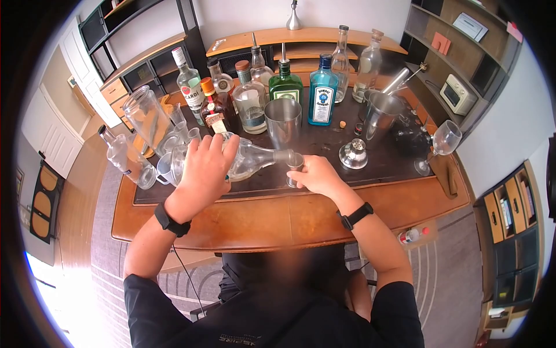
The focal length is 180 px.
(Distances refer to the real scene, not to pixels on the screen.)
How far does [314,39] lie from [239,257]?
1542 millimetres

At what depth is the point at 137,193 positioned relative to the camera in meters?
0.459

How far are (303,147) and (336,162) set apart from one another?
10.6 cm

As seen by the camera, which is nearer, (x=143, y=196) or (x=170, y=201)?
(x=170, y=201)

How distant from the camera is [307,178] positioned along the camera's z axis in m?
0.369

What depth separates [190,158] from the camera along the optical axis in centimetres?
25.7

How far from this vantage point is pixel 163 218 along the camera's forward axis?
0.722 ft

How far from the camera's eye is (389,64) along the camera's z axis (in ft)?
4.298

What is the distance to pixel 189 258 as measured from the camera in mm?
757

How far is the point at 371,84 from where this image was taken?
20.93 inches

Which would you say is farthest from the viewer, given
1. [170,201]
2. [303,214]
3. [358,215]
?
[303,214]

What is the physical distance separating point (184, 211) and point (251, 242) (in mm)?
200

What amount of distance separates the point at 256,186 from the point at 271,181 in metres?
0.042

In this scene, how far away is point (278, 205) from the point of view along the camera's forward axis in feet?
1.413

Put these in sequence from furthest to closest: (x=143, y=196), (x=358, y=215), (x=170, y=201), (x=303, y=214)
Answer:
(x=143, y=196), (x=303, y=214), (x=358, y=215), (x=170, y=201)

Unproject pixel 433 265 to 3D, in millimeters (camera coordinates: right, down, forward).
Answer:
(1077, 665, 872)

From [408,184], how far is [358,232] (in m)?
0.269

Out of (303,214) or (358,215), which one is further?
(303,214)

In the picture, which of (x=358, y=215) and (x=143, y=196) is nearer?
(x=358, y=215)

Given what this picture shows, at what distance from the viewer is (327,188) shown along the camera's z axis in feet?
1.133

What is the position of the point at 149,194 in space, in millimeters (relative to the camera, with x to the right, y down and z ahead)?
(-468, 60, 461)

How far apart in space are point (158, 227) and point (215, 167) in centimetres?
13.9

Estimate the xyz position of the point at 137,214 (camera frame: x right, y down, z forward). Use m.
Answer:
(-0.500, 0.126, 0.420)
